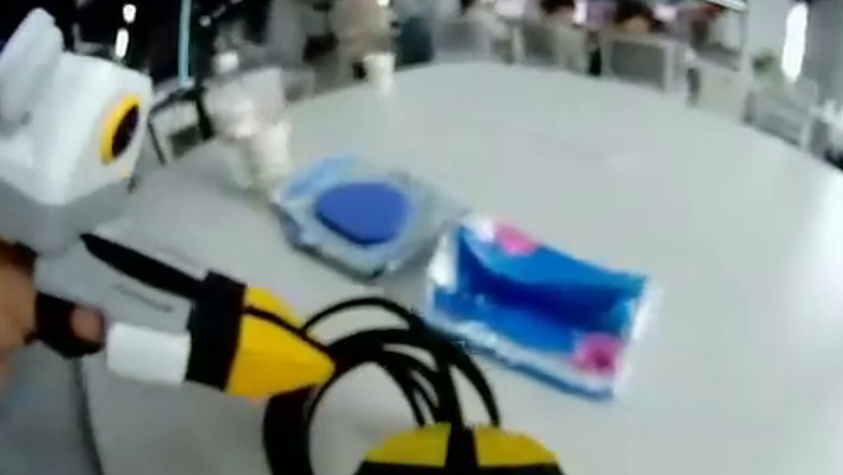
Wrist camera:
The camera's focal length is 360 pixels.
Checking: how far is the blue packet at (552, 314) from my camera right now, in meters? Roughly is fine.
0.22 m.

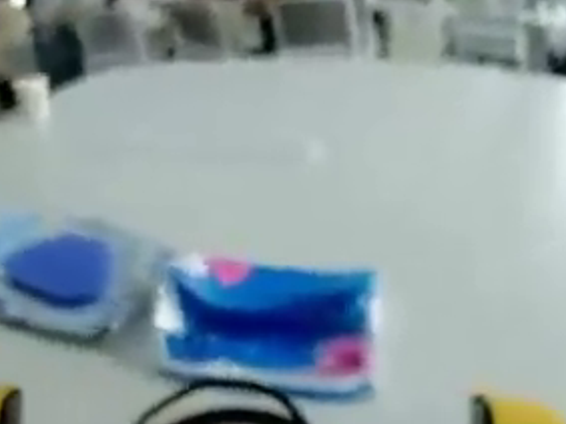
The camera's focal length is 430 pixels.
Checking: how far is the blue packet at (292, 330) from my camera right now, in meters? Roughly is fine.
0.25 m.

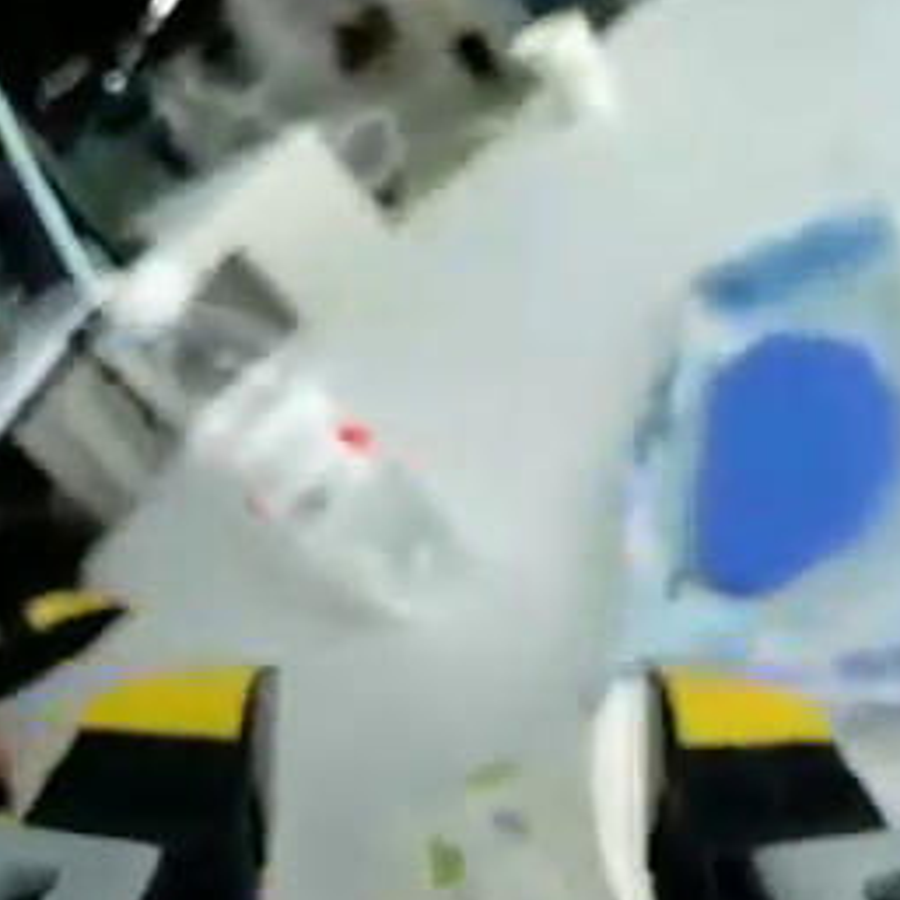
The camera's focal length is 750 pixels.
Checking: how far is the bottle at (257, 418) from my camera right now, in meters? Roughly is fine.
0.26 m.

